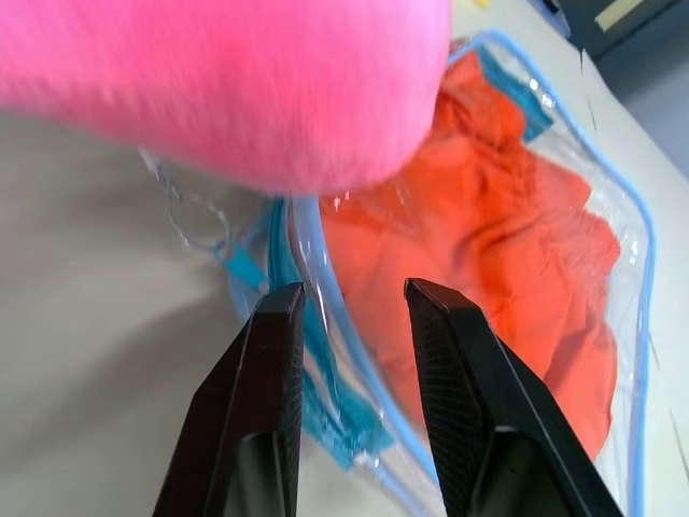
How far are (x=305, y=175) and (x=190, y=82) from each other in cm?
2.3

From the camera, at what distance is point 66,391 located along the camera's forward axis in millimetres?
100

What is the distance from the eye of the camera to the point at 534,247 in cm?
19.0

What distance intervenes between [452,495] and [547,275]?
0.465 feet

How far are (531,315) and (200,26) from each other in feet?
0.527

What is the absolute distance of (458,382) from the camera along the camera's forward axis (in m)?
0.067

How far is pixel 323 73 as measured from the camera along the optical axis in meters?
0.066

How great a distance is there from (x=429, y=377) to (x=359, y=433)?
3.7cm

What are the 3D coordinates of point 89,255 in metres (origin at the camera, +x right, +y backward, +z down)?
(-0.067, -0.116, -0.001)

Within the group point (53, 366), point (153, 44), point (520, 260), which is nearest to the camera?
point (153, 44)

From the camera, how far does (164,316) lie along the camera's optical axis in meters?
0.120

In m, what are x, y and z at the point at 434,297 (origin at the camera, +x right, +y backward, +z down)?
(0.019, -0.083, 0.007)

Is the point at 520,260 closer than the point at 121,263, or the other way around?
the point at 121,263

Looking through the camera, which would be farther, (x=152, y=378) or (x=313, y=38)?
(x=152, y=378)

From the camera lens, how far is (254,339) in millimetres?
71

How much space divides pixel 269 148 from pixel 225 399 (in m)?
0.040

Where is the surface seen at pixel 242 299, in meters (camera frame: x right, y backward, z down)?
(-0.028, -0.128, 0.012)

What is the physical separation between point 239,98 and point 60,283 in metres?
0.078

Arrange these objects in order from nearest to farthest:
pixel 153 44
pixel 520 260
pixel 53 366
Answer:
pixel 153 44, pixel 53 366, pixel 520 260

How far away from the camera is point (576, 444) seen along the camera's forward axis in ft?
0.192

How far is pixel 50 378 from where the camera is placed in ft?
0.326

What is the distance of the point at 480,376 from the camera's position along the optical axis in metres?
0.063

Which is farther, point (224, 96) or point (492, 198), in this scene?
point (492, 198)
